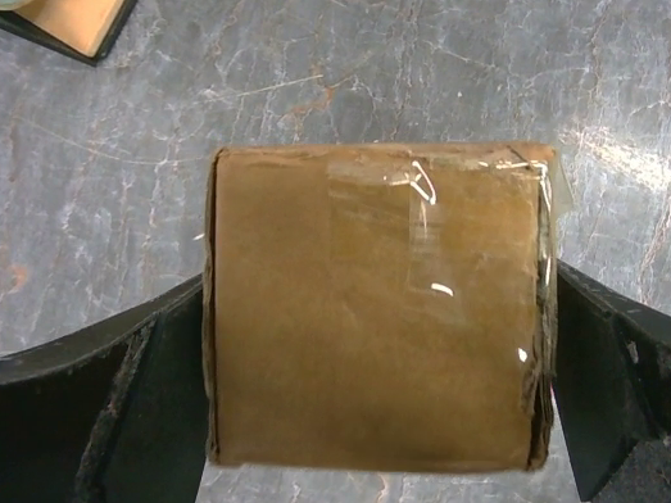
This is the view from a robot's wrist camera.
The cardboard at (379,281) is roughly 2.8 in across.
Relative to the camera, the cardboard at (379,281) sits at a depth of 4.0 in.
